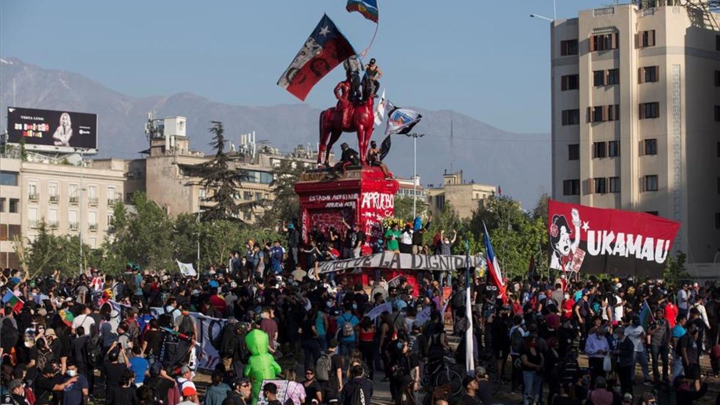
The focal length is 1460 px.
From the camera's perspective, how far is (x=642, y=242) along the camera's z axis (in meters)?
44.8

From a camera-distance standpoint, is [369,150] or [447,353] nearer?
[447,353]

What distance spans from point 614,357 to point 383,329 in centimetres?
460

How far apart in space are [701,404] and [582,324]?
332 centimetres

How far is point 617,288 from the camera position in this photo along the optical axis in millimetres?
38062

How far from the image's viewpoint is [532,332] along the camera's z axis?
1070 inches

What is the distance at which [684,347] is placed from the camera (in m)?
28.3

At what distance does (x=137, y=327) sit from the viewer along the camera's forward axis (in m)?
29.1

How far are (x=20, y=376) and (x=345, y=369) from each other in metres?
5.76

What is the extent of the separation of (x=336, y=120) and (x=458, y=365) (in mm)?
21927

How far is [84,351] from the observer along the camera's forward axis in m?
27.8

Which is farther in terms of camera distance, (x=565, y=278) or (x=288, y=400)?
(x=565, y=278)

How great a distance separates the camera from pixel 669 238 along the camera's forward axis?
4534 centimetres

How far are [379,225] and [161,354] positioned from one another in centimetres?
1920

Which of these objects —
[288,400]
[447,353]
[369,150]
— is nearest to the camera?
[288,400]

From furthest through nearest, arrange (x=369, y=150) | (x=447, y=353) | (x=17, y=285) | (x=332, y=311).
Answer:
(x=369, y=150)
(x=17, y=285)
(x=332, y=311)
(x=447, y=353)

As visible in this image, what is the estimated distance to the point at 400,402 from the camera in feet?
70.5

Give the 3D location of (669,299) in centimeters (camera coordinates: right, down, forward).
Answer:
(785, 245, 3709)

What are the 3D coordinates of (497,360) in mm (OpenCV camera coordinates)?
(2789, 3209, 29672)

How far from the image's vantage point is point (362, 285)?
39688 millimetres

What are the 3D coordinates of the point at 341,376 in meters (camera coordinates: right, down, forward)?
(-0.31, 2.99, 25.14)

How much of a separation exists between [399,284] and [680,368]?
10.6 metres
